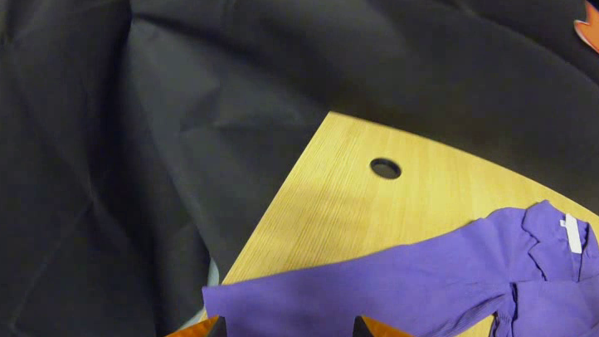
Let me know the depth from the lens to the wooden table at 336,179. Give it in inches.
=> 15.9 inches
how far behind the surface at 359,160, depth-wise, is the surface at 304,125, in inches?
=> 6.0 inches
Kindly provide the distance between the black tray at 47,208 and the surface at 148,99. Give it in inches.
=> The camera can't see the black tray from here.
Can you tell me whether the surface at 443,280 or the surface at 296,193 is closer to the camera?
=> the surface at 443,280
